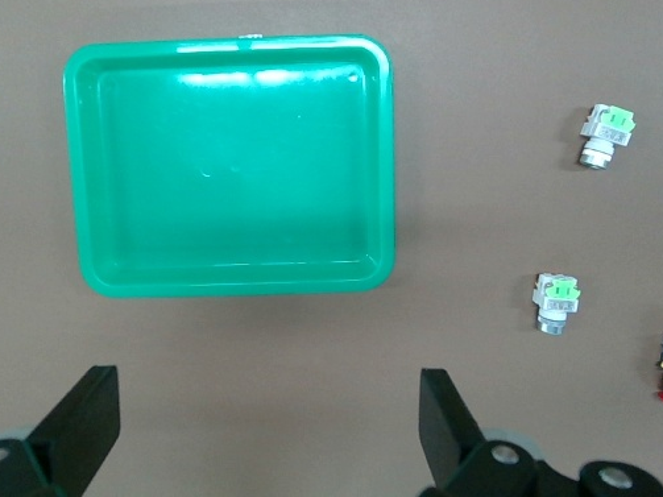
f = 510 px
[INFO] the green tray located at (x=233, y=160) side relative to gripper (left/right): left
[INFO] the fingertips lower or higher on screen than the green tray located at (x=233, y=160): lower
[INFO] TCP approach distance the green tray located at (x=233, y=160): 393mm
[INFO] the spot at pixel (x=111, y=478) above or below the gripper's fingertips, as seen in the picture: below
